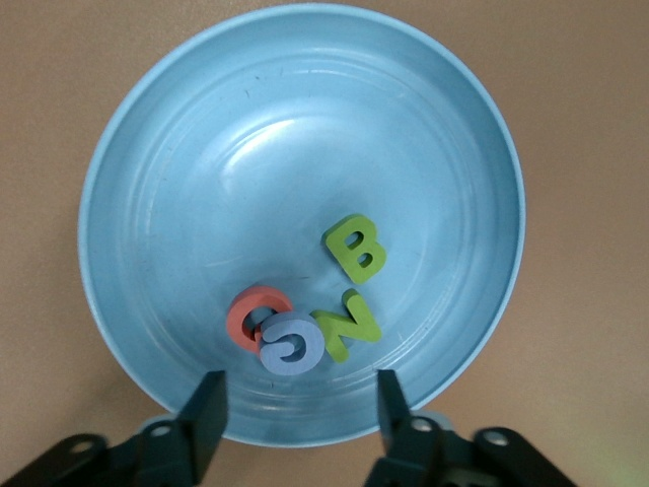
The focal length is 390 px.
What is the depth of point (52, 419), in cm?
18.6
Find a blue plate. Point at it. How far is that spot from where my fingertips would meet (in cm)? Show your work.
Where the fingertips would meet: at (300, 388), depth: about 16.4 cm
Blue plate: at (203, 151), depth: about 16.9 cm
Forward = object depth - fingertip depth = 16.9 - 16.4 = 0.5 cm
Right of the fingertips: about -4.2 cm
Down from the fingertips: about -10.0 cm
Total distance = sqrt(forward^2 + right^2 + down^2) = sqrt(0.5^2 + (-4.2)^2 + (-10.0)^2) = 10.9 cm
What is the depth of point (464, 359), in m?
0.204
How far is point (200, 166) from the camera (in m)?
0.170
